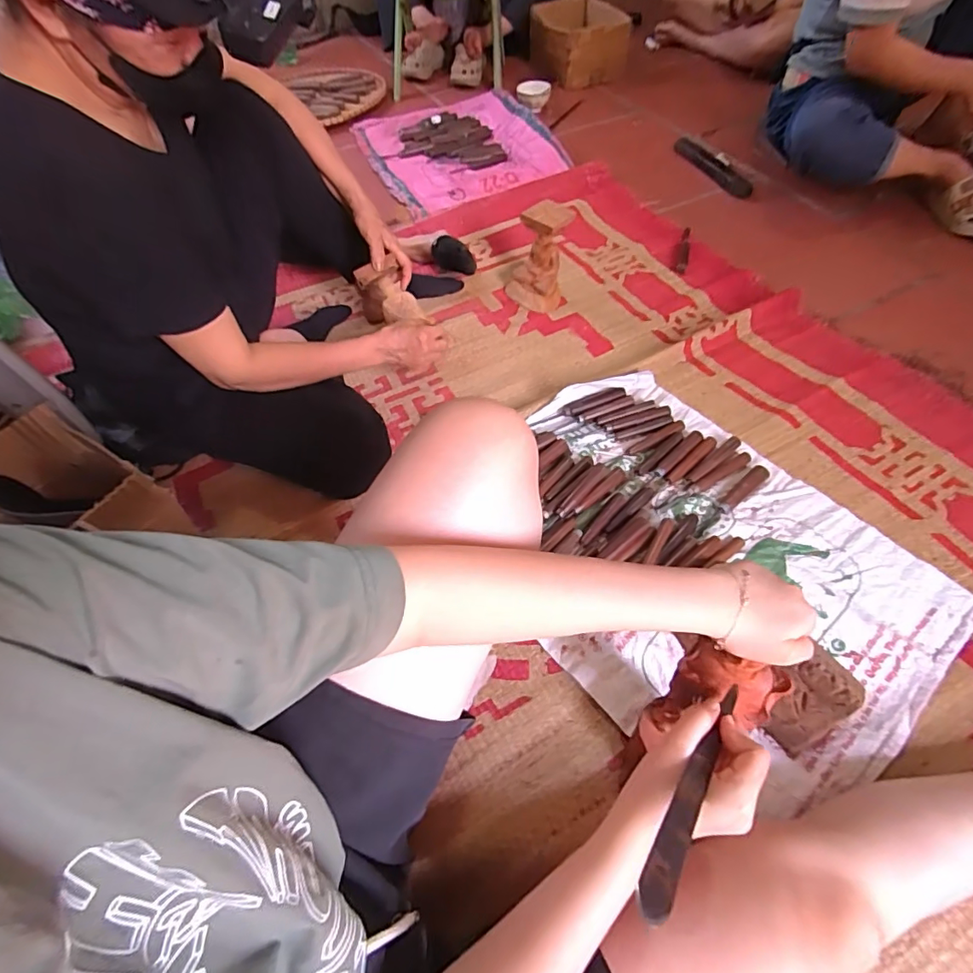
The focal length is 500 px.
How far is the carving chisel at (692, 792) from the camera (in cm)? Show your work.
Edge pixels: (733, 688), (659, 923)
Physical size ≈ 17.3 cm
Apparent size = √((733 − 659)² + (923 − 688)²) = 246 px
Distance from the camera = focal length × physical size ÷ apparent size = 500 × 17.3 ÷ 246 = 35.2 cm
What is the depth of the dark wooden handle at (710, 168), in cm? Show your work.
Edge pixels: (679, 138), (751, 195)
Physical size ≈ 25.1 cm
Apparent size = √((751 − 679)² + (195 − 138)²) = 92 px
Distance from the camera = focal length × physical size ÷ apparent size = 500 × 25.1 ÷ 92 = 136.4 cm
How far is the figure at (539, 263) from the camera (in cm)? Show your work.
Edge pixels: (552, 201), (530, 310)
Physical size ≈ 22.8 cm
Apparent size = √((552 − 530)² + (310 − 201)²) = 111 px
Distance from the camera = focal length × physical size ÷ apparent size = 500 × 22.8 ÷ 111 = 102.7 cm
